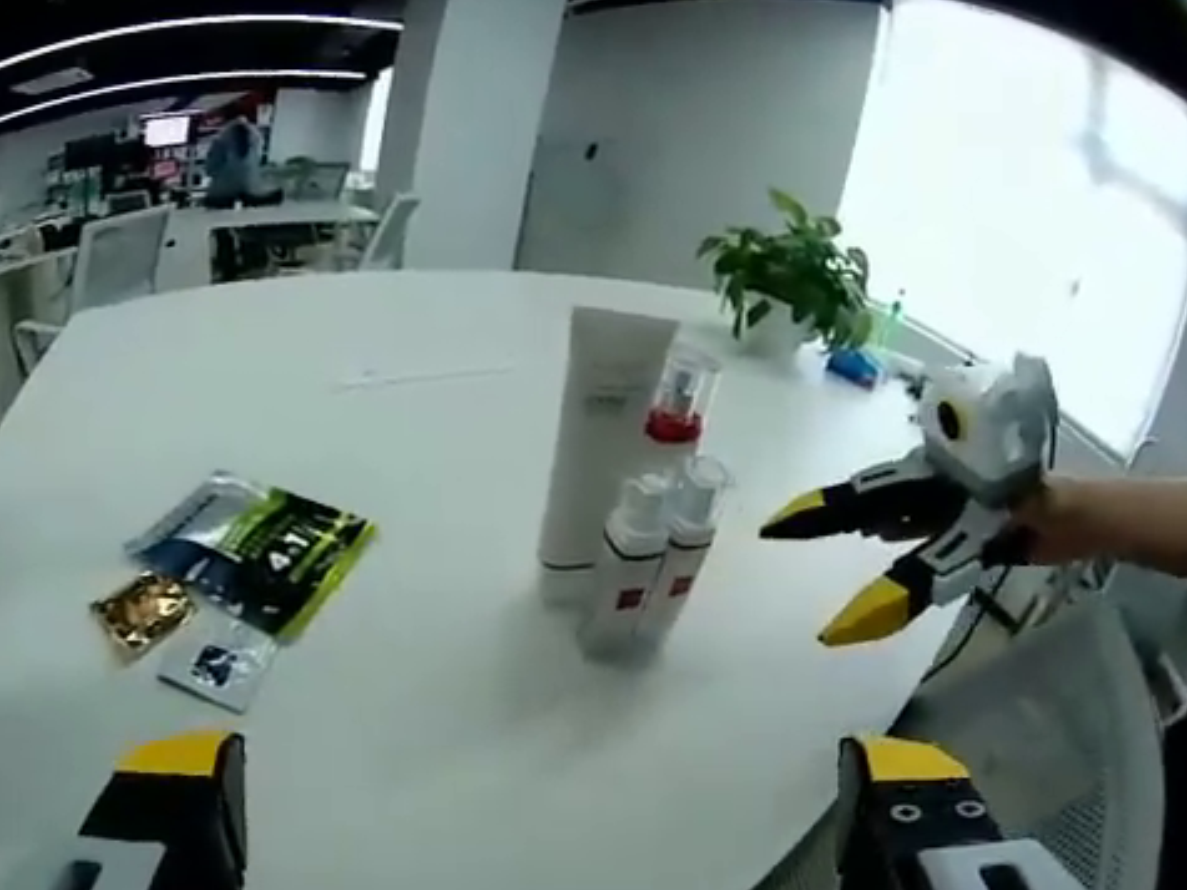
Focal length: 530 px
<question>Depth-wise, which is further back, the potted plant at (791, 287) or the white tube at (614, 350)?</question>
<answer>The potted plant.</answer>
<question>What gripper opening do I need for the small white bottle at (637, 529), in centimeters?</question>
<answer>~3.2 cm.</answer>
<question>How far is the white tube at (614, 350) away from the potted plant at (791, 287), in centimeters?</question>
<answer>~85.2 cm.</answer>
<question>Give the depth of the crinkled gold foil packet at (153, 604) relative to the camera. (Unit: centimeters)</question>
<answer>~26.1 cm.</answer>
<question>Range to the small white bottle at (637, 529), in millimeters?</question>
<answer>~258 mm.</answer>
